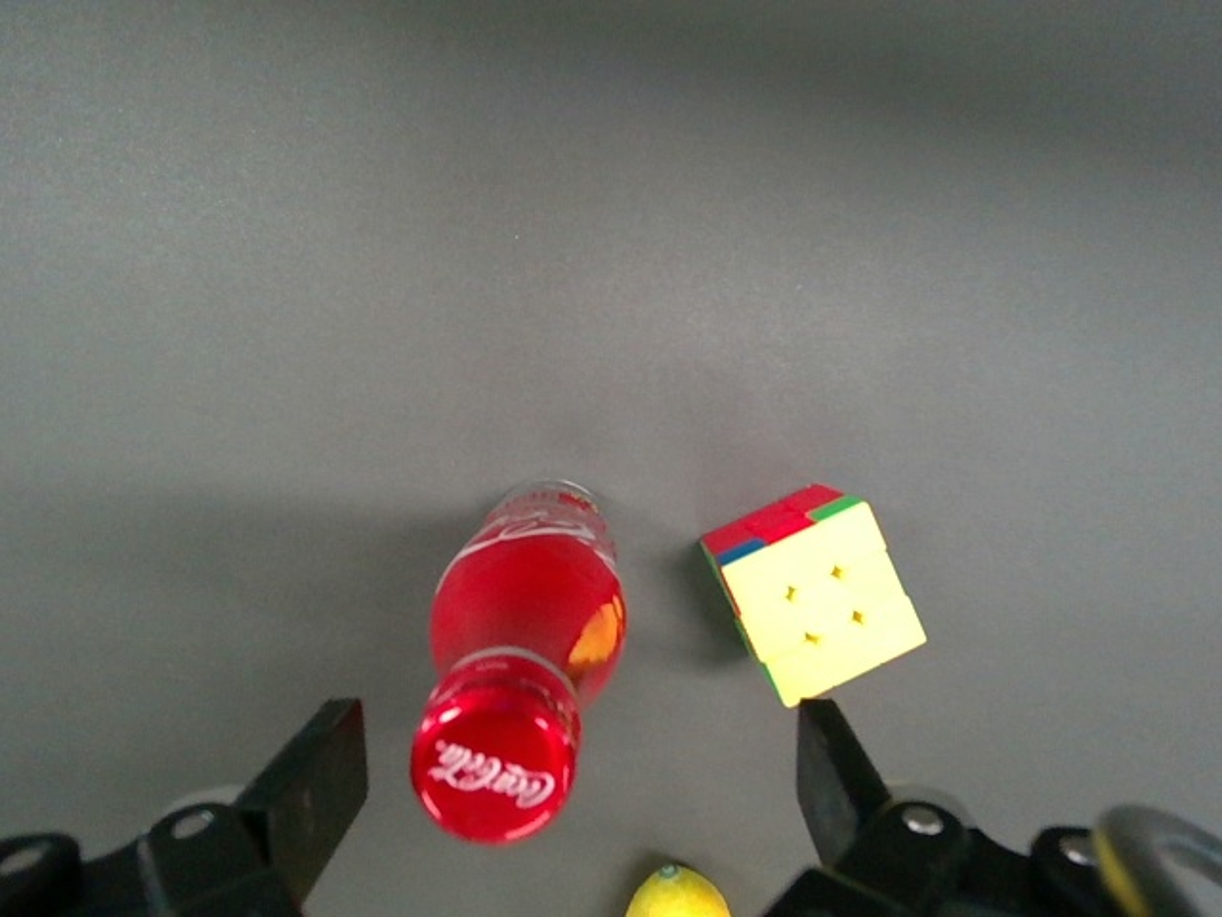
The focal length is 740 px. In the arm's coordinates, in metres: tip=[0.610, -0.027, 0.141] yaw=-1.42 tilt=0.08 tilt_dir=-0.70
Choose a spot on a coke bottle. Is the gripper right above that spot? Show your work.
Coke bottle: at (516, 681)
Going straight down, the gripper lands at: (573, 712)
Offset right in the picture ≈ -0.010 m
Offset up in the picture ≈ 0.017 m
Picture right, in the arm's axes = (cos(yaw), sin(yaw)) = (cos(-1.42), sin(-1.42)) = (0.150, -0.989)
Picture up, in the arm's axes = (-sin(yaw), cos(yaw)) = (0.989, 0.150)
Move = offset right * picture right + offset up * picture up = -0.010 * (0.150, -0.989) + 0.017 * (0.989, 0.150) = (0.015, 0.012) m
Target = tip + move = (0.610, -0.027) + (0.015, 0.012) = (0.625, -0.015) m
Distance to move = sqrt(0.015^2 + 0.012^2) = 0.019 m
Lined up (within 0.02 m)? 0.019 < 0.02, so yes
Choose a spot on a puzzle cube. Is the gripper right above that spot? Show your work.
Puzzle cube: at (814, 593)
Going straight down, the gripper lands at: (573, 712)
Offset right in the picture ≈ 0.082 m
Offset up in the picture ≈ -0.001 m
Picture right, in the arm's axes = (cos(yaw), sin(yaw)) = (cos(-1.42), sin(-1.42)) = (0.150, -0.989)
Picture up, in the arm's axes = (-sin(yaw), cos(yaw)) = (0.989, 0.150)
Move = offset right * picture right + offset up * picture up = 0.082 * (0.150, -0.989) + (-0.001) * (0.989, 0.150) = (0.011, -0.081) m
Target = tip + move = (0.610, -0.027) + (0.011, -0.081) = (0.621, -0.108) m
Distance to move = sqrt(0.011^2 + (-0.081)^2) = 0.082 m
Lined up (within 0.02 m)? 0.082 >= 0.02, so no
